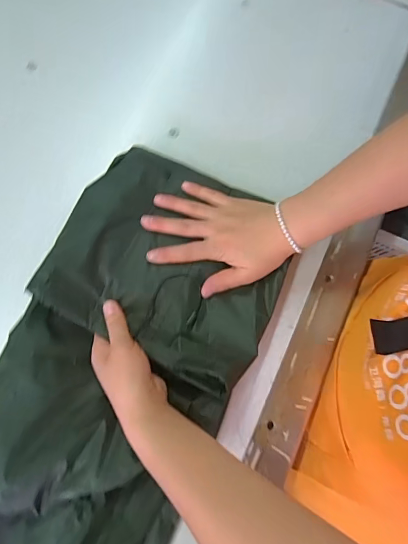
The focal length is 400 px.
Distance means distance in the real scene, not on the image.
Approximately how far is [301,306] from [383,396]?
134 millimetres

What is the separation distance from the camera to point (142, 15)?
0.571m

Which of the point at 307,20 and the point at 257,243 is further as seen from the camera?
the point at 307,20

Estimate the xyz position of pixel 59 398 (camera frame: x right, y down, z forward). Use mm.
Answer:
(-143, 118, 397)

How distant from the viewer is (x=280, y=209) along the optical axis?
42.9cm

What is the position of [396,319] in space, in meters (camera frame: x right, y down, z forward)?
(0.173, 0.037, 0.396)

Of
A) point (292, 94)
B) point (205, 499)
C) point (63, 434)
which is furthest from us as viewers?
point (292, 94)

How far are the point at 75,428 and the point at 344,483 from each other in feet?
0.925

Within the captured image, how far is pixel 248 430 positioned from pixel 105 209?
11.14 inches

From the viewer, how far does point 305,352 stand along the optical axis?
19.08 inches

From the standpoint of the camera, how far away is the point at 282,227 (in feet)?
1.390

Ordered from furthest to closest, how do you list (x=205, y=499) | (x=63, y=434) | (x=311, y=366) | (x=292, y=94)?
(x=292, y=94) > (x=311, y=366) > (x=63, y=434) > (x=205, y=499)

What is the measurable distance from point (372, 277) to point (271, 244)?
0.634 feet

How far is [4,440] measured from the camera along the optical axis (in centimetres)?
36.7

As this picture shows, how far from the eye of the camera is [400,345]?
0.380 m

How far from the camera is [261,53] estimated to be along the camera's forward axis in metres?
0.555

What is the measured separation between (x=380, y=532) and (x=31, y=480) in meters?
0.325

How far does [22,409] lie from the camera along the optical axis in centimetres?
38.0

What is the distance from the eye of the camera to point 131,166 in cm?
44.8

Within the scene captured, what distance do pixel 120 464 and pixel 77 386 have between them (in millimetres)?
80

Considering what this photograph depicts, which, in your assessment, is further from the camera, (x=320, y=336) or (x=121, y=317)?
(x=320, y=336)

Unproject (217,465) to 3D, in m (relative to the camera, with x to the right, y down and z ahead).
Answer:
(0.008, 0.149, 0.345)

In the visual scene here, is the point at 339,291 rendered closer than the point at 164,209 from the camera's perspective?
No
